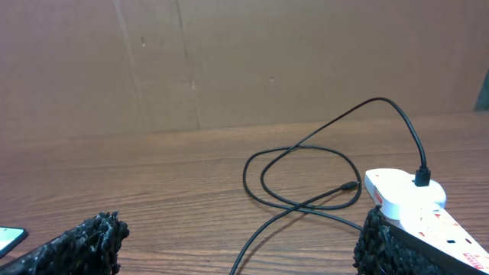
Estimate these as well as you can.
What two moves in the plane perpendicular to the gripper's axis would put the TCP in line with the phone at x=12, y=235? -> 33.1cm to the left, then 20.5cm down
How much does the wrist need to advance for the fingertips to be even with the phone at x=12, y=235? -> 18.8cm
